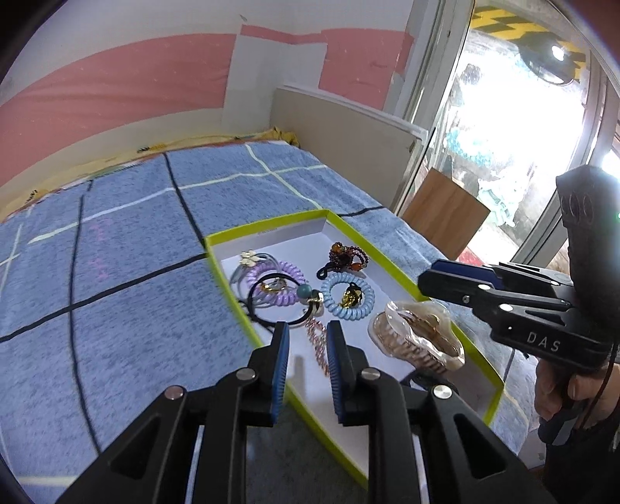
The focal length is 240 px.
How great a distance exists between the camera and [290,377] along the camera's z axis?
15.8cm

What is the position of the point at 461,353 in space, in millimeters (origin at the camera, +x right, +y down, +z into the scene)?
(133, 74, 163)

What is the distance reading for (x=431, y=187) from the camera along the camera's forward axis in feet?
2.586

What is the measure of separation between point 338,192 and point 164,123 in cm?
115.1

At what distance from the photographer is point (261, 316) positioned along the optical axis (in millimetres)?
188

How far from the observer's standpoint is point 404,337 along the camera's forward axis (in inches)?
6.36

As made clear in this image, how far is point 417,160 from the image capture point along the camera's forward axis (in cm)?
73.2

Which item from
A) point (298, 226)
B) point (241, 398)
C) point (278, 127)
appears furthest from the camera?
point (278, 127)

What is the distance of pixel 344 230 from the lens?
265 mm

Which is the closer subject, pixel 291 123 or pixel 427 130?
pixel 427 130

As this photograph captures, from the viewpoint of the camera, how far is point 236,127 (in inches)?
46.71

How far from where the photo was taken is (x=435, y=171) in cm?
76.2

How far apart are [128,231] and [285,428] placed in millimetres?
266

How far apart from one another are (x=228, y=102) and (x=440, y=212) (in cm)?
120.8

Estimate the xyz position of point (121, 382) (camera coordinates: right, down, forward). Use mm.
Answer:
(-135, 85, 119)

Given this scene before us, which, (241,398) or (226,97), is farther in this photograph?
(226,97)

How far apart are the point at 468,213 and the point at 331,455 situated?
85.7 centimetres

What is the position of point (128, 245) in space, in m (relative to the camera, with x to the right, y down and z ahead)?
(-0.197, -0.024, 0.211)

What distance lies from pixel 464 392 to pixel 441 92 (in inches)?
37.54

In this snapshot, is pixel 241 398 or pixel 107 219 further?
pixel 107 219

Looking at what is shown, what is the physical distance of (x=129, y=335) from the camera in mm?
147

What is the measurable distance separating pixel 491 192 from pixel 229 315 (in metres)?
0.940

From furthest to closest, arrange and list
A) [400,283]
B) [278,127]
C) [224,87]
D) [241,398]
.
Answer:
[278,127], [224,87], [400,283], [241,398]
